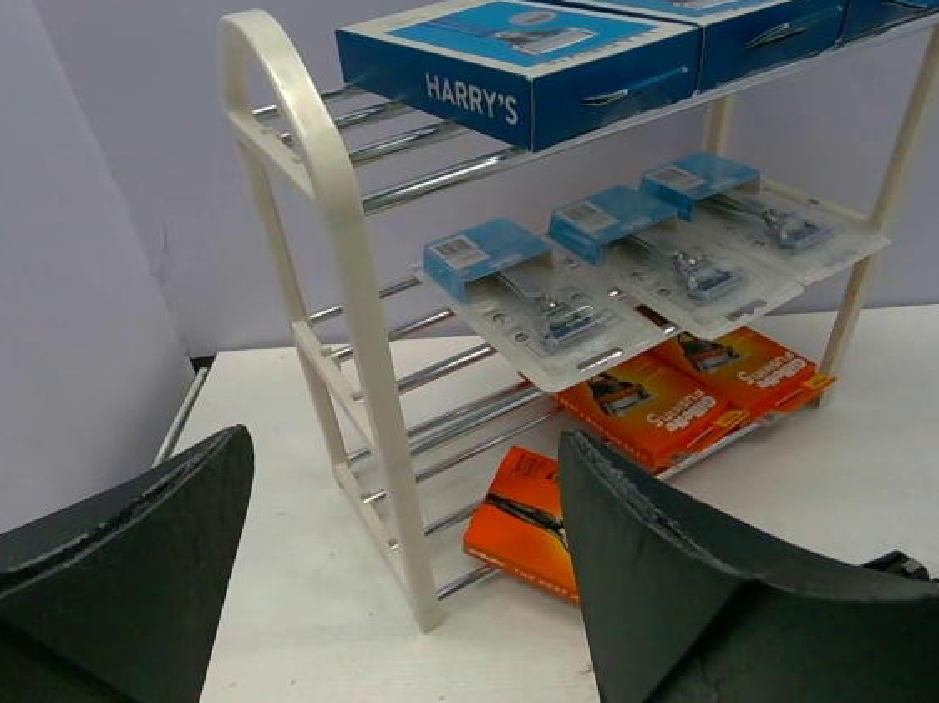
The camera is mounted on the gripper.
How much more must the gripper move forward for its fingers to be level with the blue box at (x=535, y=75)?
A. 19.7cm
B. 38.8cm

A.

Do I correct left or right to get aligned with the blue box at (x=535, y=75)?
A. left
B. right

B.

